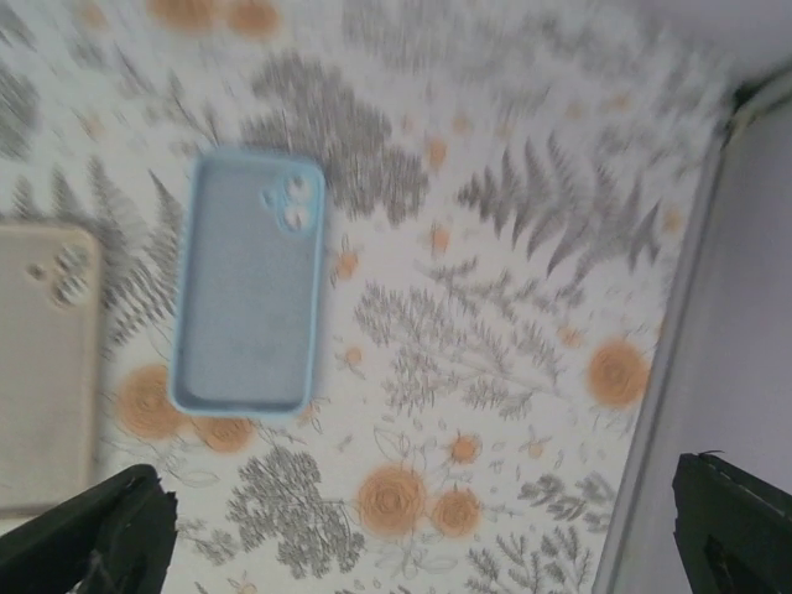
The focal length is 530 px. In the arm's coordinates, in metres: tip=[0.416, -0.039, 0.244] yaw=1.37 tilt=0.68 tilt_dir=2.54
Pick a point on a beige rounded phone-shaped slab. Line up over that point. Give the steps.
Beige rounded phone-shaped slab: at (6, 433)
Spot straight below the gripper: (316, 427)
Error right in the image ≈ -0.158 m
Error up in the image ≈ 0.000 m
Image right, in the arm's axes = (cos(yaw), sin(yaw)) = (cos(1.37), sin(1.37)) = (0.199, 0.980)
Image up, in the arm's axes = (-sin(yaw), cos(yaw)) = (-0.980, 0.199)
Move = error right · image right + error up · image up = -0.158 · (0.199, 0.980) + 0.000 · (-0.980, 0.199) = (-0.031, -0.155) m
New position = tip + move = (0.416, -0.039) + (-0.031, -0.155) = (0.385, -0.194) m
Length of the move = √((-0.031)² + (-0.155)²) = 0.158 m
Lined up to begin with (within 0.02 m)? 0.158 ≥ 0.02, so no
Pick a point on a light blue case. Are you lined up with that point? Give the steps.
Light blue case: at (248, 312)
Spot straight below the gripper: (316, 427)
Error right in the image ≈ -0.041 m
Error up in the image ≈ 0.066 m
Image right, in the arm's axes = (cos(yaw), sin(yaw)) = (cos(1.37), sin(1.37)) = (0.199, 0.980)
Image up, in the arm's axes = (-sin(yaw), cos(yaw)) = (-0.980, 0.199)
Move = error right · image right + error up · image up = -0.041 · (0.199, 0.980) + 0.066 · (-0.980, 0.199) = (-0.073, -0.027) m
New position = tip + move = (0.416, -0.039) + (-0.073, -0.027) = (0.343, -0.066) m
Length of the move = √((-0.073)² + (-0.027)²) = 0.078 m
Lined up (within 0.02 m)? 0.078 ≥ 0.02, so no
